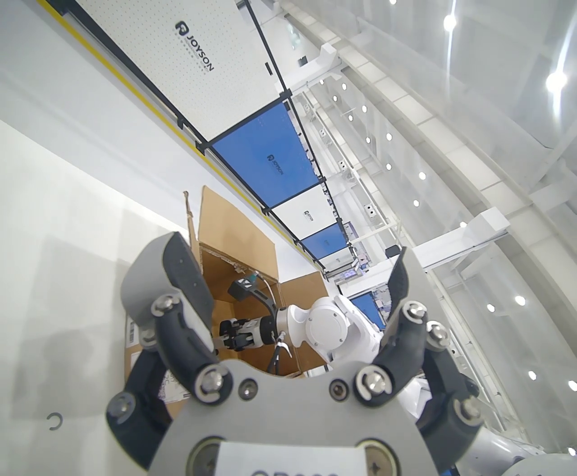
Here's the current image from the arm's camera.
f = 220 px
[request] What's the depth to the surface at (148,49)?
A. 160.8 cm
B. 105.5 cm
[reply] A.
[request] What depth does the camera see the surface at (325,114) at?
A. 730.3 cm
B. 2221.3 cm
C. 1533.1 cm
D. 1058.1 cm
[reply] A.
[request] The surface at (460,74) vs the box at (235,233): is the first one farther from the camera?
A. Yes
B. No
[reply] A.
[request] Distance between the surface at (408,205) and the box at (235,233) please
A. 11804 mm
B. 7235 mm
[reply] B.
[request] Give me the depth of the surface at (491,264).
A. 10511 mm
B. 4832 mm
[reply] B.
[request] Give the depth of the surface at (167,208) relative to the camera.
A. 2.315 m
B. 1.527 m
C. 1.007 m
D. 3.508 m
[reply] B.
